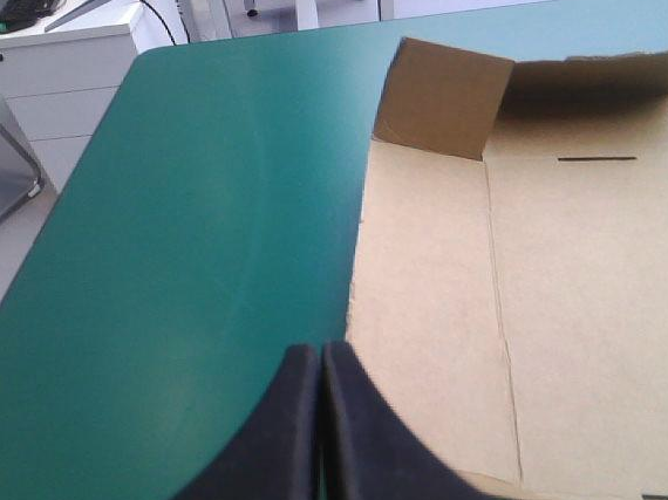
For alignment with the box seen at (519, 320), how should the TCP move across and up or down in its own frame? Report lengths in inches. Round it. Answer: 5 right / 5 down
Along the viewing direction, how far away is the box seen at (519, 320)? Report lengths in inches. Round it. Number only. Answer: 15
